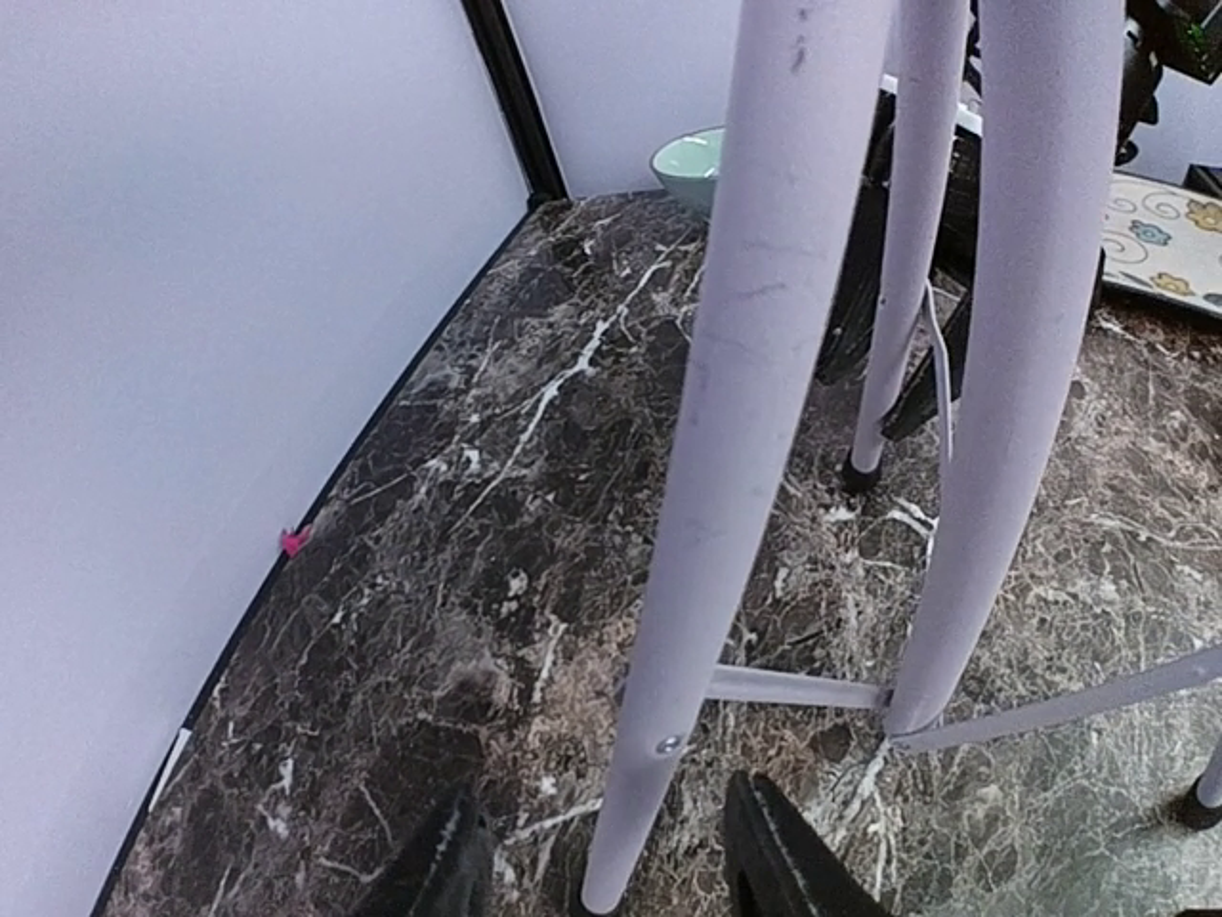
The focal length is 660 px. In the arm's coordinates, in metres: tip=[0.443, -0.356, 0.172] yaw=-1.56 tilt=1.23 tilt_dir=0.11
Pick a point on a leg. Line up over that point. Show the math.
Leg: at (808, 62)
Where the gripper would land: (728, 906)
Error right in the picture ≈ 0.043 m
Error up in the picture ≈ 0.033 m
Picture right, in the arm's axes = (cos(yaw), sin(yaw)) = (cos(-1.56), sin(-1.56)) = (0.011, -1.000)
Picture up, in the arm's axes = (-sin(yaw), cos(yaw)) = (1.000, 0.011)
Move = error right · picture right + error up · picture up = 0.043 · (0.011, -1.000) + 0.033 · (1.000, 0.011) = (0.033, -0.043) m
Target = tip + move = (0.443, -0.356) + (0.033, -0.043) = (0.476, -0.399) m
Distance to move = √(0.033² + (-0.043)²) = 0.054 m
Lined up before the move (within 0.02 m)? 0.054 ≥ 0.02, so no
